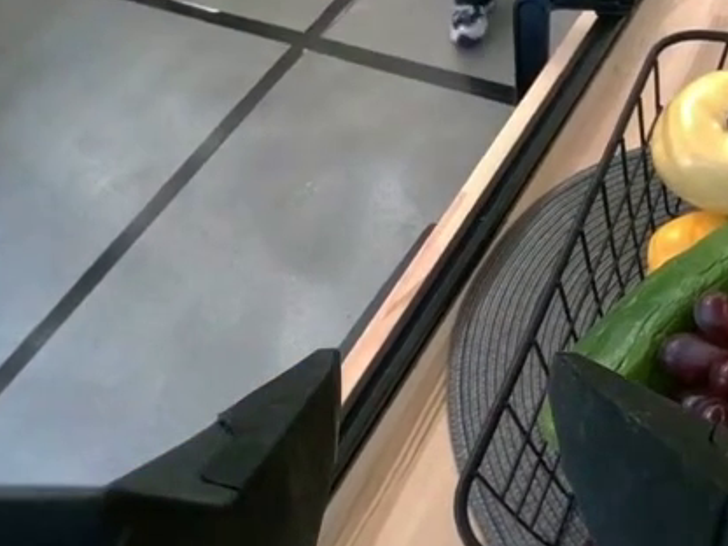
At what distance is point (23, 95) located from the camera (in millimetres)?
2475

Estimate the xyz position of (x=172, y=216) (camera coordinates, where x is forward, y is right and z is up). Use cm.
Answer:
(185.0, -60.6, 18.1)

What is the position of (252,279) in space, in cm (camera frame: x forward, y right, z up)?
(162.2, -30.9, -1.7)

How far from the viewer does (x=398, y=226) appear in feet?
5.185

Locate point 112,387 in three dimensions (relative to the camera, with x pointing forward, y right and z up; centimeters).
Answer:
(156.0, -67.0, -30.7)

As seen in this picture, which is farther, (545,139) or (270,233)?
(270,233)

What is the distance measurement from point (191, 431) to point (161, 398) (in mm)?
140

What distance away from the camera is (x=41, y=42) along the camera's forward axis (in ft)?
8.779

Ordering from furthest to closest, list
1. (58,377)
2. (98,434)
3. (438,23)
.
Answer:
1. (438,23)
2. (58,377)
3. (98,434)

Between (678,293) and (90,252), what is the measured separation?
1.919 meters

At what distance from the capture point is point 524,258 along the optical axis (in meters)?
0.378

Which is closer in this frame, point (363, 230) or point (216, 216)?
point (363, 230)

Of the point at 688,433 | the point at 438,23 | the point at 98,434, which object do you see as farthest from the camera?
the point at 438,23

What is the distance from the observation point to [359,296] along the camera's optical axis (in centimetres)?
149.1

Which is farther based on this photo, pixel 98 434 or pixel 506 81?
pixel 506 81

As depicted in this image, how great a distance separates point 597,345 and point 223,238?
1.598 m

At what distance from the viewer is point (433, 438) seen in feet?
1.113

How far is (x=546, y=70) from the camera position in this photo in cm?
46.3

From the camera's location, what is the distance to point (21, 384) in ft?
5.434

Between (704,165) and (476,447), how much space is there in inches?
6.91

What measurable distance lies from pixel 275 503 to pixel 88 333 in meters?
1.807

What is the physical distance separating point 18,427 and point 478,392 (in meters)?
1.626

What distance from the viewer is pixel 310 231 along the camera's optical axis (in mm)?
1656
